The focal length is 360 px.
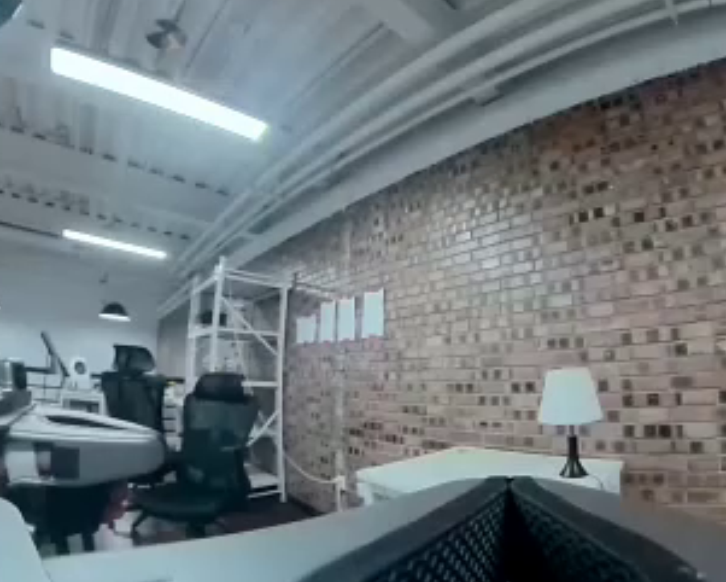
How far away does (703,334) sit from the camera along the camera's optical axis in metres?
0.859

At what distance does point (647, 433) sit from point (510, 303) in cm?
81.6

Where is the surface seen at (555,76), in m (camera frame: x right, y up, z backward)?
(0.905, 1.141, -1.539)

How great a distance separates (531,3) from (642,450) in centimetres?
182.2

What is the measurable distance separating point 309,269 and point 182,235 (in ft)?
10.394

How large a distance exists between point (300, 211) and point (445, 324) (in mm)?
2144

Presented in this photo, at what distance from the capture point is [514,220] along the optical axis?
1.602 meters

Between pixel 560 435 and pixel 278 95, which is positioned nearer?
pixel 560 435

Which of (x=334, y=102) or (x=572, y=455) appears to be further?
(x=334, y=102)

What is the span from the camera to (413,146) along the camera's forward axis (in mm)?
2340

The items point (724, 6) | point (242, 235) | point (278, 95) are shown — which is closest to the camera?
point (724, 6)

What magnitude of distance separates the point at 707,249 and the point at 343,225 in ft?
7.861

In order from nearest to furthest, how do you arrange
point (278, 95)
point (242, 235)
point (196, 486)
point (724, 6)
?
point (724, 6)
point (196, 486)
point (278, 95)
point (242, 235)

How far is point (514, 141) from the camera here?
5.534 feet

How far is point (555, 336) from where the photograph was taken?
1.335 m

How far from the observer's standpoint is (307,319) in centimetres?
304.6

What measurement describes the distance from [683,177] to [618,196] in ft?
0.912

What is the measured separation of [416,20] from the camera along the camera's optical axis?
1508mm

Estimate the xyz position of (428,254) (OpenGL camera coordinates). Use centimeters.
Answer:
(35.5, 20.5, -204.4)

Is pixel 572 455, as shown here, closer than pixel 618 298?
Yes

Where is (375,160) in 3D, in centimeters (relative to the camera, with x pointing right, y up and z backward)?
(5.5, 94.9, -266.9)

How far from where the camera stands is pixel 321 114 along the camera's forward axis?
274.8 cm

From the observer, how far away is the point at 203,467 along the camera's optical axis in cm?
197.3
